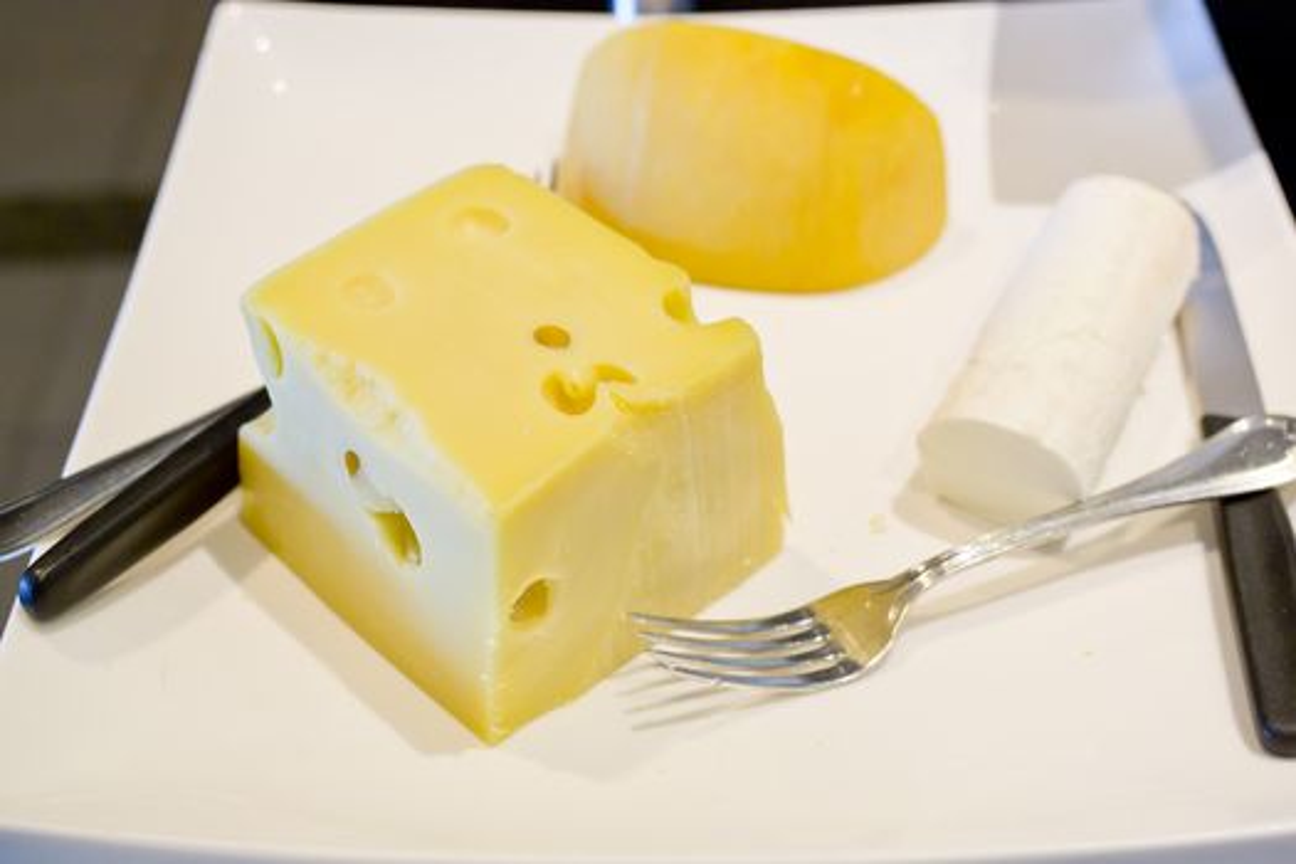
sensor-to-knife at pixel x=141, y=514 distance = 21.1 inches
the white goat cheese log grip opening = 1.7 inches
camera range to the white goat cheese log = 22.7 inches
